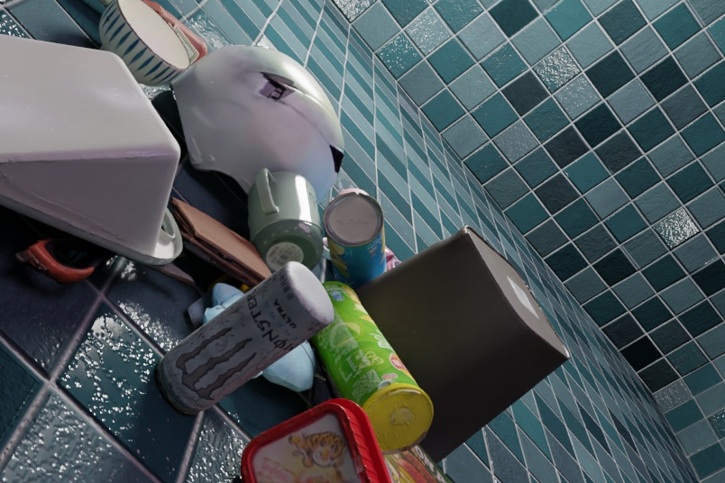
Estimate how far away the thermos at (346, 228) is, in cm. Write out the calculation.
Opposite edges: (350, 188), (350, 269)
Real span across the view: about 12.0 cm
Span in pixels = 269 - 188 = 81 px
Focal length: about 830 px
Depth = focal length * real span / span in pixels = 830 * 12.0 / 81 = 123.0 cm
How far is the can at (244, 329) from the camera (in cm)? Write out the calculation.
Opposite edges: (163, 395), (322, 283)
Real span across the view: about 15.5 cm
Span in pixels = sqrt((322 - 163)^2 + (395 - 283)^2) = 194 px
Depth = focal length * real span / span in pixels = 830 * 15.5 / 194 = 66.3 cm
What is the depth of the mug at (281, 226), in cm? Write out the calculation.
Opposite edges: (275, 171), (275, 271)
Real span across the view: about 11.3 cm
Span in pixels = 271 - 171 = 100 px
Depth = focal length * real span / span in pixels = 830 * 11.3 / 100 = 93.8 cm
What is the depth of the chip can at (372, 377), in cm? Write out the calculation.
Opposite edges: (322, 284), (427, 432)
Real span across the view: about 18.2 cm
Span in pixels = sqrt((427 - 322)^2 + (432 - 284)^2) = 181 px
Depth = focal length * real span / span in pixels = 830 * 18.2 / 181 = 83.5 cm
